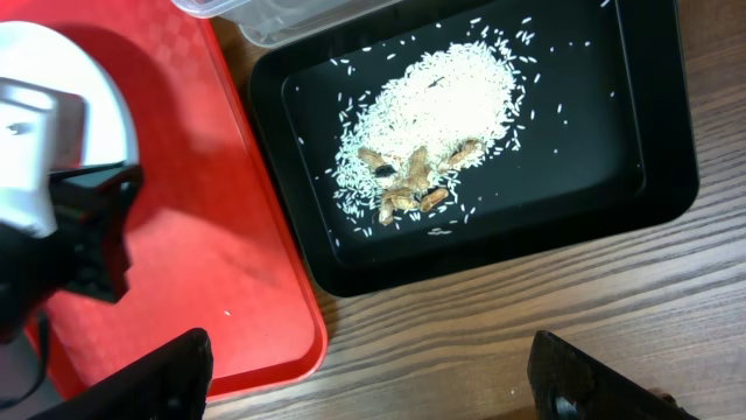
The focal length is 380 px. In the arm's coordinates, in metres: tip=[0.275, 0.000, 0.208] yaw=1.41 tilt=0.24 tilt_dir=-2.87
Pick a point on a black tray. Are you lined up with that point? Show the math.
Black tray: at (612, 186)
Spot straight below the gripper: (397, 200)
Error right in the picture ≈ 0.161 m
Error up in the picture ≈ 0.013 m
Picture right, in the arm's axes = (cos(yaw), sin(yaw)) = (cos(1.41), sin(1.41)) = (0.160, 0.987)
Picture up, in the arm's axes = (-sin(yaw), cos(yaw)) = (-0.987, 0.160)
Move = error right * picture right + error up * picture up = 0.161 * (0.160, 0.987) + 0.013 * (-0.987, 0.160) = (0.013, 0.161) m
New position = tip + move = (0.275, 0.000) + (0.013, 0.161) = (0.288, 0.161) m
Distance to move = sqrt(0.013^2 + 0.161^2) = 0.162 m
Lined up (within 0.02 m)? 0.162 >= 0.02, so no
